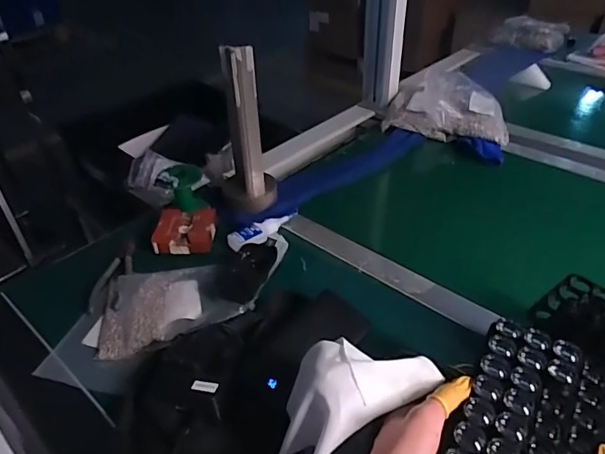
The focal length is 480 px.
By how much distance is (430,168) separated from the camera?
999 mm

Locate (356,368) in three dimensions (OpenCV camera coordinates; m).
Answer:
(0.043, 0.113, 0.382)

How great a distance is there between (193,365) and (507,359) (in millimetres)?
288

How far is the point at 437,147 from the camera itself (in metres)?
0.940

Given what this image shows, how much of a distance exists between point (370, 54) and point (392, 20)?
9.4cm

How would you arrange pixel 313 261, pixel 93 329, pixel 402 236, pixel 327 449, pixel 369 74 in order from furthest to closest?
pixel 402 236 > pixel 369 74 > pixel 313 261 > pixel 93 329 > pixel 327 449

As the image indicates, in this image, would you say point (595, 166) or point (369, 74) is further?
point (369, 74)

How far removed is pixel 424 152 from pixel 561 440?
0.684m

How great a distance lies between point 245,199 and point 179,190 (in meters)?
0.099

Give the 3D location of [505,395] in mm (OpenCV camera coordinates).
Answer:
(156, 129, 366)

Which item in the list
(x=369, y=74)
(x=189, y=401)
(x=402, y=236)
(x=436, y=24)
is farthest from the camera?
(x=436, y=24)

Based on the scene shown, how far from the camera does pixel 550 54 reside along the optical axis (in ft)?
3.973

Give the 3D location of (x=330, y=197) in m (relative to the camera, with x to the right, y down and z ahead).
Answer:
(0.064, -0.069, 1.102)

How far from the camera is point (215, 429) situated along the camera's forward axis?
45.1cm

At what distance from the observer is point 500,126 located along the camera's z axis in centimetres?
89.6

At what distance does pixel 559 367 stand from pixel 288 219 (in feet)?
1.403

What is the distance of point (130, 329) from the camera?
0.557m

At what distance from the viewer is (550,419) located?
0.367 meters

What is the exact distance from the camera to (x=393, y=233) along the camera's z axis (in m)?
1.191

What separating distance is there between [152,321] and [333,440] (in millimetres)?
294

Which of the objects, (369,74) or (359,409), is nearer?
(359,409)

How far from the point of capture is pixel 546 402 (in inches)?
14.86

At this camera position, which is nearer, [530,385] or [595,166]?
[530,385]
